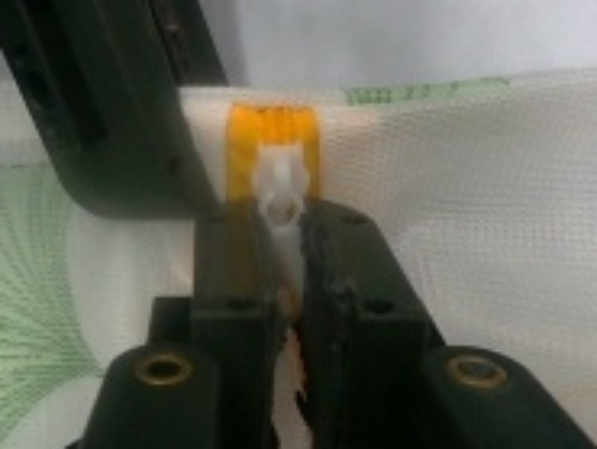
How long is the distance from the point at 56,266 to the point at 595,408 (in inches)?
3.81

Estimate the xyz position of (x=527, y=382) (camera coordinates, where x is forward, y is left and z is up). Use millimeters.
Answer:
(73, -23, -16)

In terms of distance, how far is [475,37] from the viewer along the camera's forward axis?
15.7 centimetres

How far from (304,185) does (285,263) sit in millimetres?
14

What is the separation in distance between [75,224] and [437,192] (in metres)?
0.06

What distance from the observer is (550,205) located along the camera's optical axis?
138 mm

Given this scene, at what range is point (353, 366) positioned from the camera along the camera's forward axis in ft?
0.26

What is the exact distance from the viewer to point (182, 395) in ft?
0.22

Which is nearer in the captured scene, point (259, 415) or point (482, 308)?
point (259, 415)

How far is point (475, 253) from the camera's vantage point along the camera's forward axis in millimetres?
128

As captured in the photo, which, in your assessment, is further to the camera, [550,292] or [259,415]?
[550,292]

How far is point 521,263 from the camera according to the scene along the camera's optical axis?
0.13m

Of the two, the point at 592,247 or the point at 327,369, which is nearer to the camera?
the point at 327,369

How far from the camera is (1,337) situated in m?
0.12

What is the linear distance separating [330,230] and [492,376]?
0.03m

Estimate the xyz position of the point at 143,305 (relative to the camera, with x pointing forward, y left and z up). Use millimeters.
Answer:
(104, 24, -12)

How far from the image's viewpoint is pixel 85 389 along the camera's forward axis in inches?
4.03

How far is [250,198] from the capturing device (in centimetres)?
10.3

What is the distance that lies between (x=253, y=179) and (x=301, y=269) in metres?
0.01

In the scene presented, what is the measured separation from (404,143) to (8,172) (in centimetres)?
7.3

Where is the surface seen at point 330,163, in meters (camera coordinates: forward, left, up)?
(0.119, -0.005, 0.010)
